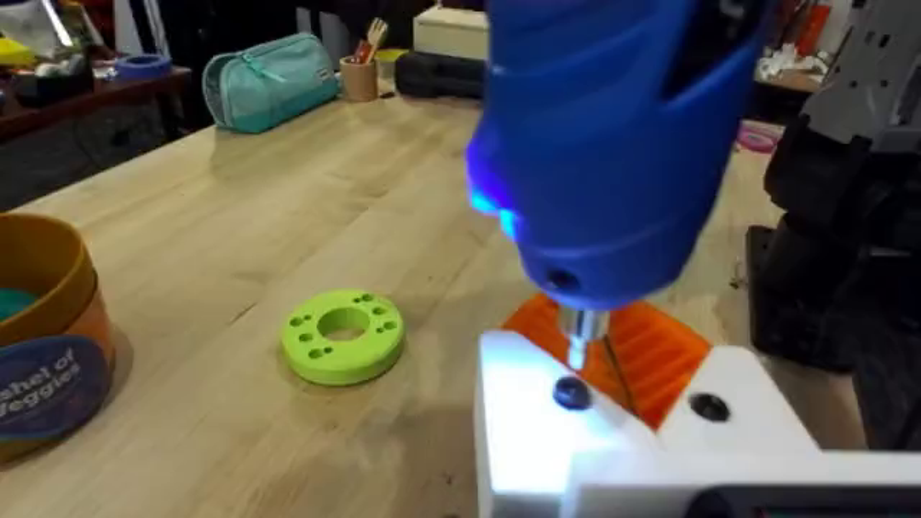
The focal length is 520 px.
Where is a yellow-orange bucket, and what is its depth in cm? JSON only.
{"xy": [43, 346], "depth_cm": 28.7}
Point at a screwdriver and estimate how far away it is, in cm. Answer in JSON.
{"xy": [605, 131], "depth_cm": 9.3}
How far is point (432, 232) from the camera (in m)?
0.543
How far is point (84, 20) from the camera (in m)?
1.295
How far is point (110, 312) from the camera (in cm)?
42.1
